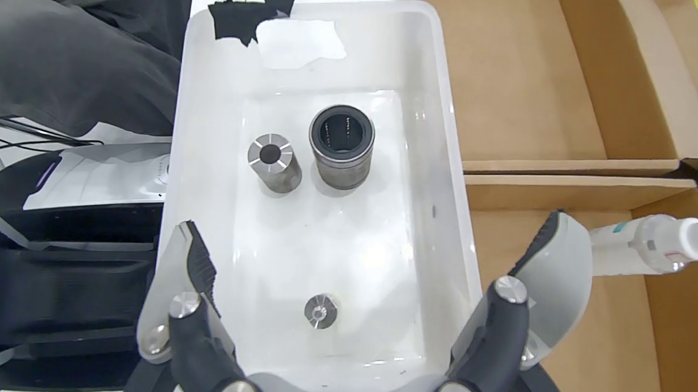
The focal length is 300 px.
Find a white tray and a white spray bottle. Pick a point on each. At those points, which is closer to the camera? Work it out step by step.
White tray: pixel (321, 30), depth ≈ 24.6 cm
White spray bottle: pixel (655, 242), depth ≈ 18.0 cm
Compare the depths: 18.0 < 24.6
Closer to the camera: white spray bottle
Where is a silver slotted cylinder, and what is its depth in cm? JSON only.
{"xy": [273, 164], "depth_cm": 24.5}
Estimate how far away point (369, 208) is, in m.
0.290
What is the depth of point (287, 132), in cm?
30.9
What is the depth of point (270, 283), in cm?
27.0
